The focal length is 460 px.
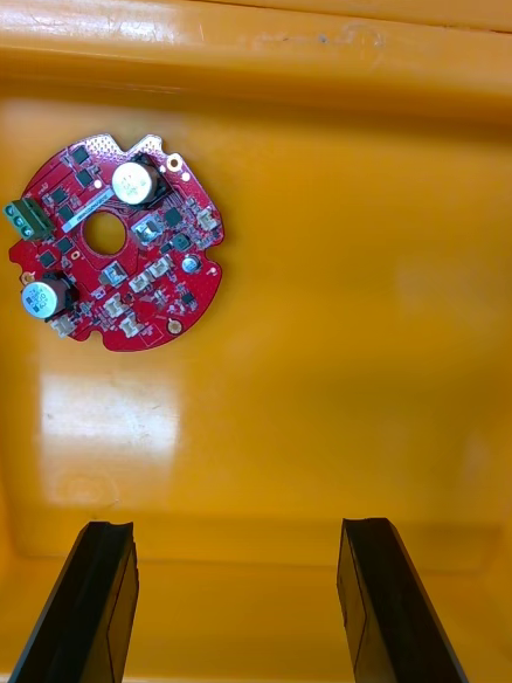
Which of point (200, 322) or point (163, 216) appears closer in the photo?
point (163, 216)

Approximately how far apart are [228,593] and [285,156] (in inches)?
9.84

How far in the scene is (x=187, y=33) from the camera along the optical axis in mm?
114

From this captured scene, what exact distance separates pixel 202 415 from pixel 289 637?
138 mm

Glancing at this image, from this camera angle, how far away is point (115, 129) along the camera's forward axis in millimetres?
182

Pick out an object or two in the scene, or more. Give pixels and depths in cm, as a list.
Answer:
- round red circuit board [115,242]: 19.7 cm

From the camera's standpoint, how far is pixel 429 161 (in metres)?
0.192

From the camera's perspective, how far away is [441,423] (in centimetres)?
25.3

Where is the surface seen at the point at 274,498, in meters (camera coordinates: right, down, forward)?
(0.010, 0.091, 0.273)

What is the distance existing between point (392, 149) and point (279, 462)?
170 mm

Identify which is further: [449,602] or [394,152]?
[449,602]

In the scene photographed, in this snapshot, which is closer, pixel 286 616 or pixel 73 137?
pixel 73 137

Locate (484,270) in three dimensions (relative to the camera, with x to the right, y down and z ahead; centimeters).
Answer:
(10.6, -3.3, 21.4)

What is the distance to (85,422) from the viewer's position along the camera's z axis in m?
0.246

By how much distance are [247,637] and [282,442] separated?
113 millimetres

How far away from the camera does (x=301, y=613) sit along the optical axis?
277mm

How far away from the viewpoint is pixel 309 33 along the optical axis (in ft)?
0.378

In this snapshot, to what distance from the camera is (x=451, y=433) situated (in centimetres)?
25.6
